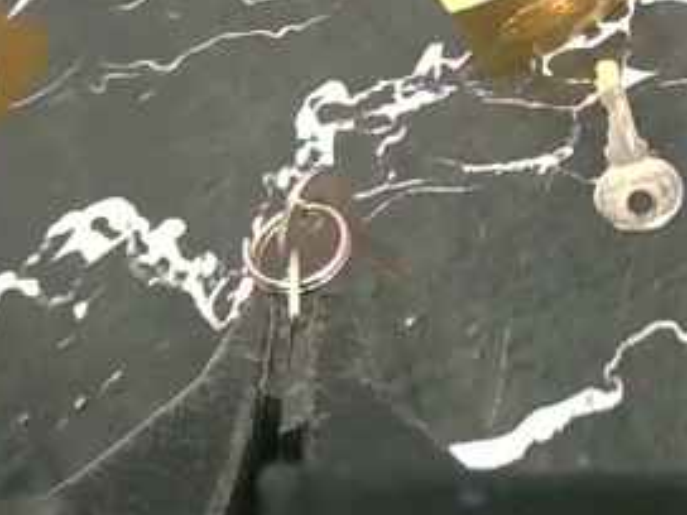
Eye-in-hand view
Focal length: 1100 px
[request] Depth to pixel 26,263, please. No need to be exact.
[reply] 310 mm
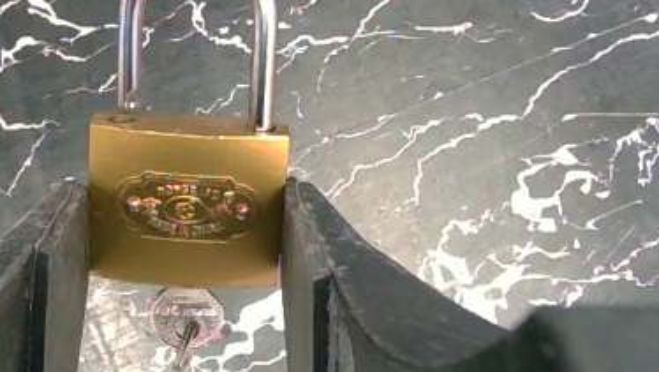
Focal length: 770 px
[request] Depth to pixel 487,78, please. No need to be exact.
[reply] 383 mm
